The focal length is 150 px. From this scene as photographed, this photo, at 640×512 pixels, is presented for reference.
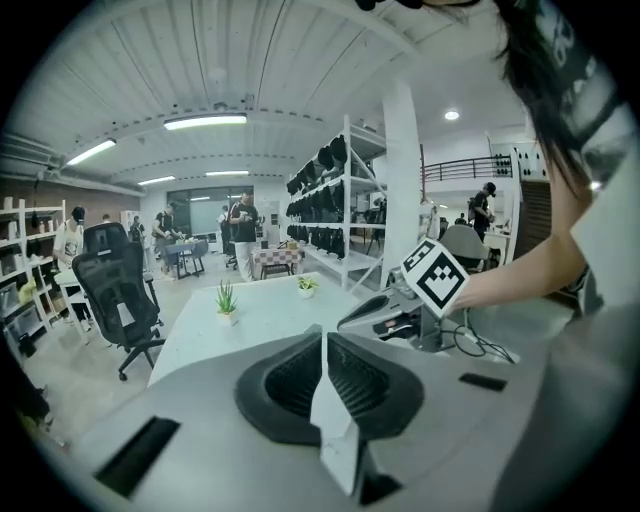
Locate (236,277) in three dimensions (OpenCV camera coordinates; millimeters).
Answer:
(-1740, 419, 2835)

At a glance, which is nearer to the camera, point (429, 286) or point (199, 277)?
point (429, 286)

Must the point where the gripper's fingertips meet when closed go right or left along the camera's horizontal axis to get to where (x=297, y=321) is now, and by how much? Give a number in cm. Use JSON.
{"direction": "left", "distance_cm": 8.0}

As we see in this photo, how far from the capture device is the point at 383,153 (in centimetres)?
142.9

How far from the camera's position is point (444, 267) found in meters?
0.149

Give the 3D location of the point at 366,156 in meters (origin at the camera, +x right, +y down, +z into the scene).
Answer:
(0.541, -1.212, 1.572)

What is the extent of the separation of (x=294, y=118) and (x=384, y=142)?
1.762 m

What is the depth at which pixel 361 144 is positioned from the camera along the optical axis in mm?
1288

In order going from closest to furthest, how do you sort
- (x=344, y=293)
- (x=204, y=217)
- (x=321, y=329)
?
1. (x=321, y=329)
2. (x=344, y=293)
3. (x=204, y=217)

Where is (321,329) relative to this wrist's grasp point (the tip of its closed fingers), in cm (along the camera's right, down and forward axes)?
(-0.8, 13.4, 25.6)

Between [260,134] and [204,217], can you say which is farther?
[204,217]

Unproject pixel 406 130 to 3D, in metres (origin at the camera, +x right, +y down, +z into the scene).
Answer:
(0.810, -1.209, 1.067)

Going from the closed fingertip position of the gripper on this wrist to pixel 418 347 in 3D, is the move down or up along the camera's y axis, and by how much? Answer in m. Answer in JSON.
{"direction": "down", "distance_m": 0.079}

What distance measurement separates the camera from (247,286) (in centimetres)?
65.2

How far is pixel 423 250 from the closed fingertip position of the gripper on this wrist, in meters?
0.165

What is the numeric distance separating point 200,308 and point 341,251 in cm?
110.3

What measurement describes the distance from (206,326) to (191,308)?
151 millimetres

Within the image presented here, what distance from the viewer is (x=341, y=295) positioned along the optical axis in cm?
59.4

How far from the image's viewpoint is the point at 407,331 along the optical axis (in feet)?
0.625

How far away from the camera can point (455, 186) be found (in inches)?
173.68

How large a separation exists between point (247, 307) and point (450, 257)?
0.566 meters

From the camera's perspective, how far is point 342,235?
1321mm

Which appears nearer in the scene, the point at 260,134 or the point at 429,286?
the point at 429,286

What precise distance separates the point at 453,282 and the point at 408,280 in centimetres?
5.8

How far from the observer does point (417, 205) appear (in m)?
1.269

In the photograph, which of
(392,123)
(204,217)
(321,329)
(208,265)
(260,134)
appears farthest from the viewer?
(204,217)

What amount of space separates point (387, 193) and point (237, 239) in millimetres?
2252
